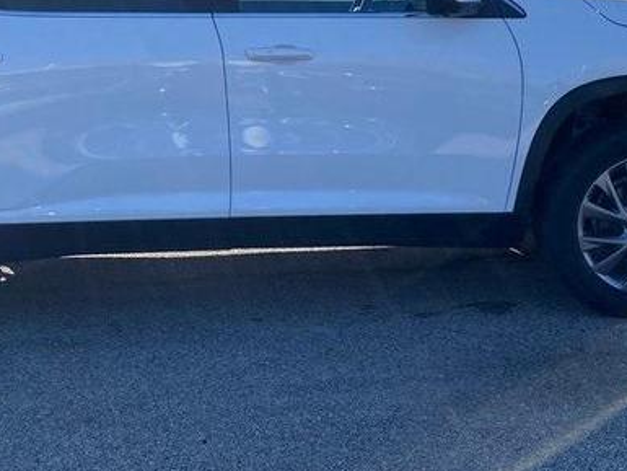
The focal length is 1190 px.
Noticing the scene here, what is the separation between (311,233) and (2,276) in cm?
184

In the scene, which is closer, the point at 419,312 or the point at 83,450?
the point at 83,450

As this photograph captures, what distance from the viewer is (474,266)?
6022mm

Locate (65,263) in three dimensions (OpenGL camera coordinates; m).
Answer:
(-1.29, -0.14, -6.23)

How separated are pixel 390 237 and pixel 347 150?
429 millimetres

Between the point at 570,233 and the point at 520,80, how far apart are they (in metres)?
0.68

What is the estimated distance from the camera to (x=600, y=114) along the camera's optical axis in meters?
5.21

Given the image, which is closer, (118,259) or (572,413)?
(572,413)

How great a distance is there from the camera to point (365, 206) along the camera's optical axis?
4.94 meters

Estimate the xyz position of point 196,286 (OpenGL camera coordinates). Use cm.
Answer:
(-57, -24, -578)

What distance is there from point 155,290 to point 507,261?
178 cm

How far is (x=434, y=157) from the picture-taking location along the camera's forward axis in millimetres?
4911

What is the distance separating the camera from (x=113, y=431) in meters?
4.16

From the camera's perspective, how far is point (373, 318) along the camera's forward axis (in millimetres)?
5246

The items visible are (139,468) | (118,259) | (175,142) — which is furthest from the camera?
(118,259)

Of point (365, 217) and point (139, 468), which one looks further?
point (365, 217)

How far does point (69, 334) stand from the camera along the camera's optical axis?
5.12 metres

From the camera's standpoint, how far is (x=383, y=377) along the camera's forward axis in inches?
180

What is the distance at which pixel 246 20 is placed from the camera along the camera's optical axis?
4.77 meters

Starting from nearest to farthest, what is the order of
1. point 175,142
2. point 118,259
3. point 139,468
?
point 139,468 → point 175,142 → point 118,259

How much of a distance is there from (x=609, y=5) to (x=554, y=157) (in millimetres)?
691

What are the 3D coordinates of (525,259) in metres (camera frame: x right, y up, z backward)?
(1.07, -0.12, -6.12)

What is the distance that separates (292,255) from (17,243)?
1.82 m
